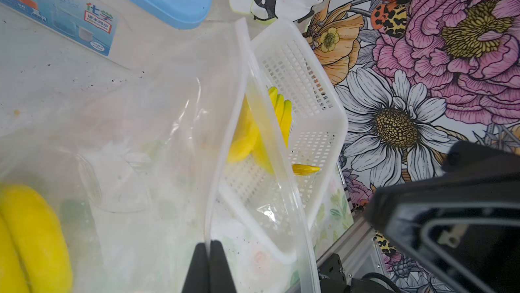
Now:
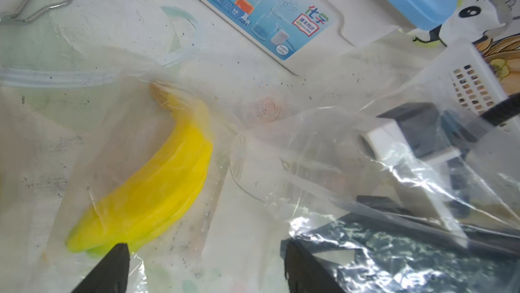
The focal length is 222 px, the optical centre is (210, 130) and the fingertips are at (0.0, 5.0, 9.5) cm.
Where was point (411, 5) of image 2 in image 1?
[155, 7]
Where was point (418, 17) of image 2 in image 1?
[170, 19]
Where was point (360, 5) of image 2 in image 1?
[126, 4]
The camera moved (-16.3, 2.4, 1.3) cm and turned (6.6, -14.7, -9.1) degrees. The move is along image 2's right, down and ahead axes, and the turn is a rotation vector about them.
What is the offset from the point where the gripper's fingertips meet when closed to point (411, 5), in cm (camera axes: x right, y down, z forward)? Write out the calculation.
Match in image 1: (155, 7)
Lens distortion: small
Without the rotation = (155, 7) rotated by (-6.6, 14.7, 9.1) degrees = (231, 38)
Shift in x = 231 − 411 = -180 px
Pixels from centre = 231 − 210 = 21 px
Depth = (focal length × move right − pixels from centre × move ahead) / shift = (222 × (-16.3) − 21 × 1.3) / (-180) = (-3618.6 − 27.3) / (-180) = -3645.9 / (-180) = 20.3 cm
Right of the camera ≈ 18.5 cm
Down from the camera ≈ -10.7 cm
From the fingertips = (right, down, depth) − fingertips = (18.5, -10.7, 20.3) − (0.0, 5.0, 9.5) = (18.5, -15.7, 10.8) cm
Would closing now pinch that exact spot? no
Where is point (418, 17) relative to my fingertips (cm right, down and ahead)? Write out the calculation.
Match in image 1: (170, 19)
Lens distortion: small
Without the rotation = (170, 19) rotated by (-6.6, 14.7, 9.1) degrees = (243, 49)
Shift in x = 243 − 418 = -175 px
Pixels from centre = 243 − 210 = 33 px
Depth = (focal length × move right − pixels from centre × move ahead) / shift = (222 × (-16.3) − 33 × 1.3) / (-175) = (-3618.6 − 42.9) / (-175) = -3661.5 / (-175) = 20.9 cm
Right of the camera ≈ 19.8 cm
Down from the camera ≈ -10.0 cm
From the fingertips = (right, down, depth) − fingertips = (19.8, -10.0, 20.9) − (0.0, 5.0, 9.5) = (19.8, -15.0, 11.4) cm
Would closing now pinch that exact spot? no
